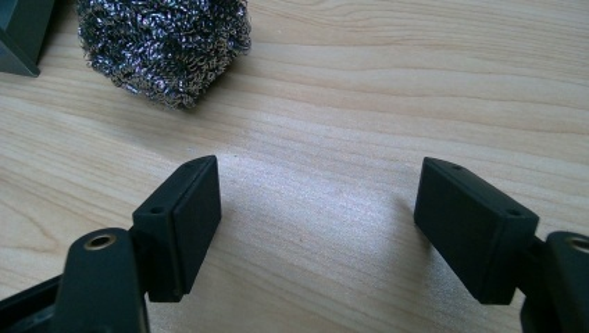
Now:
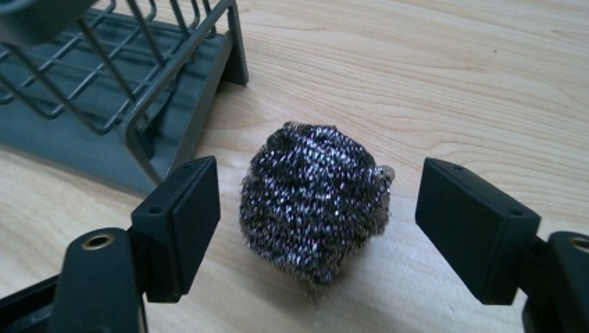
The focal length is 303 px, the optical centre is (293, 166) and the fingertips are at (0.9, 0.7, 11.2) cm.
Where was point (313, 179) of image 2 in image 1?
out of view
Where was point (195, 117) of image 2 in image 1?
out of view
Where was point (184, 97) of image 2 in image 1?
out of view
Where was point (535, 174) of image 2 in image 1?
[417, 16]
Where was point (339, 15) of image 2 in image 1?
out of view
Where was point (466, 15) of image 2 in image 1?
out of view
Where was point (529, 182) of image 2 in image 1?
[412, 23]
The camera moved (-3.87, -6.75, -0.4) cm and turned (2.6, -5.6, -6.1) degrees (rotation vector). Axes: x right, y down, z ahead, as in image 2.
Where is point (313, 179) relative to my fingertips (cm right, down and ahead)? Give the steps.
Same point in image 1: out of view, so can't triangulate
Depth by eye ≈ 11.0 cm
Right of the camera = (x - centre x) · depth / focal length = (313 - 293) · 11.0 / 303 = 0.7 cm
Down from the camera = (y - centre y) · depth / focal length = (179 - 166) · 11.0 / 303 = 0.5 cm
From the fingertips = (right, down, depth) - fingertips = (0.7, 0.5, 11.0) - (0.9, 0.7, 11.2) = (-0.2, -0.2, -0.2) cm
If I closed now, would that point be between the fingertips? yes
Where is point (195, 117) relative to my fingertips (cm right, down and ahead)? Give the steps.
Same point in image 1: out of view, so can't triangulate
Depth by eye ≈ 15.1 cm
Right of the camera = (x - centre x) · depth / focal length = (195 - 293) · 15.1 / 303 = -4.9 cm
Down from the camera = (y - centre y) · depth / focal length = (117 - 166) · 15.1 / 303 = -2.4 cm
From the fingertips = (right, down, depth) - fingertips = (-4.9, -2.4, 15.1) - (0.9, 0.7, 11.2) = (-5.8, -3.1, 3.9) cm
If I closed now, would that point be between the fingertips? no
